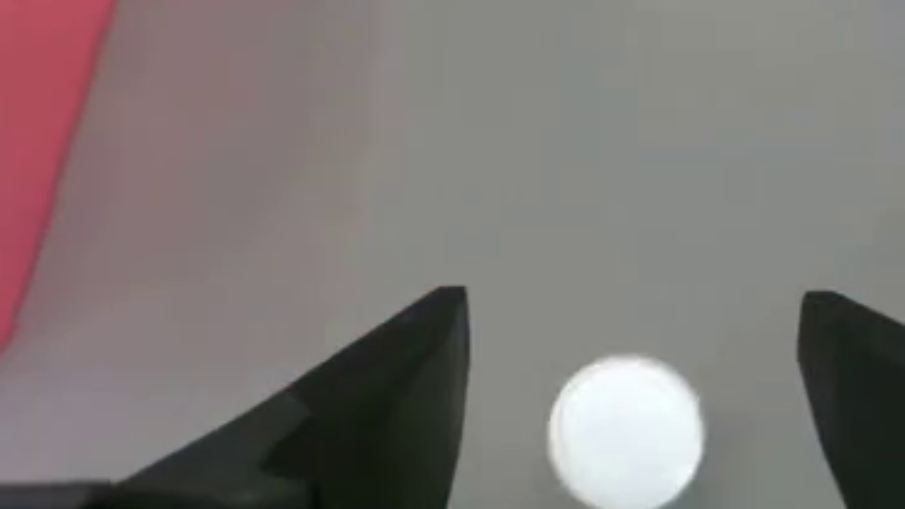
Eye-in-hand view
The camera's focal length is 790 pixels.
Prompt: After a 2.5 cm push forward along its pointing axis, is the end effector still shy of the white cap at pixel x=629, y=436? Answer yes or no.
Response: No

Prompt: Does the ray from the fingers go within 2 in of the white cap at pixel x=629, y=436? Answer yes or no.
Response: Yes

